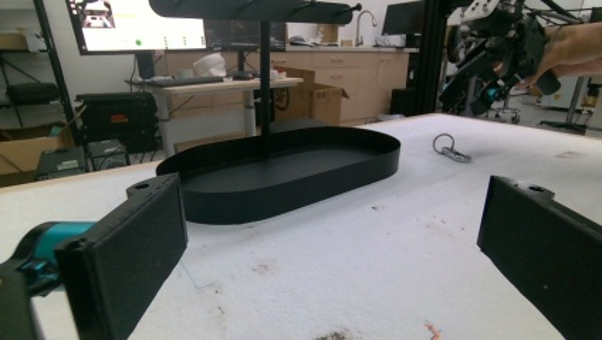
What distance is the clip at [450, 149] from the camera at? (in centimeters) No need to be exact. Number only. 44
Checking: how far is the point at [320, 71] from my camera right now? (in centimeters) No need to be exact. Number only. 288
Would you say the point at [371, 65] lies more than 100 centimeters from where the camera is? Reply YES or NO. YES
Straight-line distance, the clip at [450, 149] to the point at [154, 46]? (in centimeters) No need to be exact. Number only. 152
